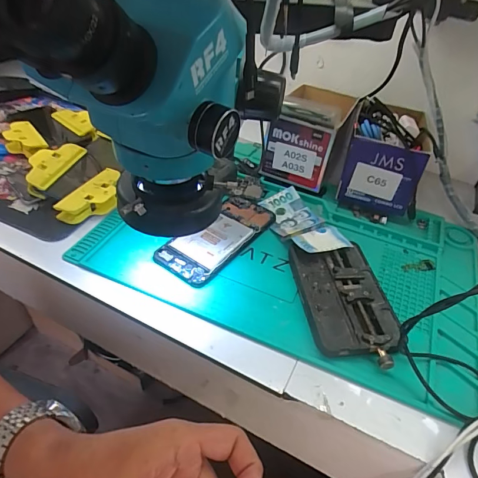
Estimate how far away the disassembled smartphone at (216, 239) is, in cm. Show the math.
Edge pixels: (173, 274), (253, 202)
Actual span across the line of sight ≈ 13.3 cm
Apparent span = √((253 - 173)² + (274 - 202)²) = 108 px
Focal length ≈ 390 px
Distance = focal length · actual span / apparent span = 390 · 13.3 / 108 = 48.0 cm
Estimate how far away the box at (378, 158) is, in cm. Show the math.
Edge pixels: (378, 99), (350, 209)
Actual span across the line of sight ≈ 16.9 cm
Apparent span = √((378 - 350)² + (209 - 99)²) = 114 px
Distance = focal length · actual span / apparent span = 390 · 16.9 / 114 = 57.8 cm
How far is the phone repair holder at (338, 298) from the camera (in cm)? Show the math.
Edge pixels: (292, 242), (392, 366)
Actual span across the line of sight ≈ 17.0 cm
Apparent span = √((392 - 292)² + (366 - 242)²) = 159 px
Distance = focal length · actual span / apparent span = 390 · 17.0 / 159 = 41.7 cm
